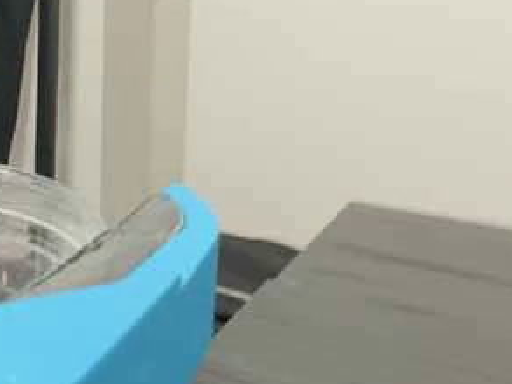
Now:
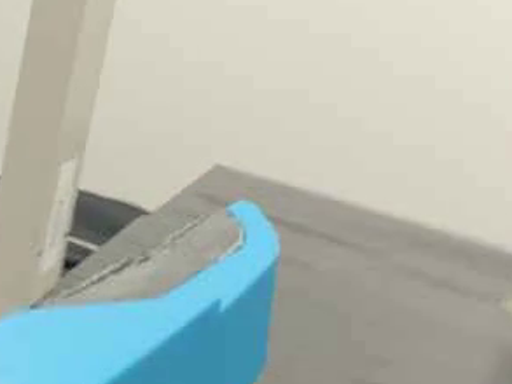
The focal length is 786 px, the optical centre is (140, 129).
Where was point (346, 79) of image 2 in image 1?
[485, 74]
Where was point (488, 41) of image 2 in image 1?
out of view
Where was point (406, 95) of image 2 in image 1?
out of view
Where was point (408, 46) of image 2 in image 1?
out of view
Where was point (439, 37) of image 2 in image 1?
out of view
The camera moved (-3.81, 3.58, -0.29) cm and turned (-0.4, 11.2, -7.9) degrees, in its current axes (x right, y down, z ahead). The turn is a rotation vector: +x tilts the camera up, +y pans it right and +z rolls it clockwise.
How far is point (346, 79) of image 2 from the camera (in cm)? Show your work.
Same point in image 1: (485, 74)
Lens distortion: small
With the camera's turn undone = (485, 74) rotated by (0.4, -11.2, 7.9) degrees = (319, 107)
Shift in y = 107 - 79 = 28 px
Pixels from centre = 107 - 129 = -22 px
Depth = (focal length * move down - pixels from centre * move ahead) / shift = (786 * 3.58 - (-22) * (-0.29)) / 28 = (2813.88 - 6.38) / 28 = 2807.5 / 28 = 100.3 cm
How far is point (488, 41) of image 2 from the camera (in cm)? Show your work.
Same point in image 1: out of view, so can't triangulate
Depth by eye ≈ 97.2 cm
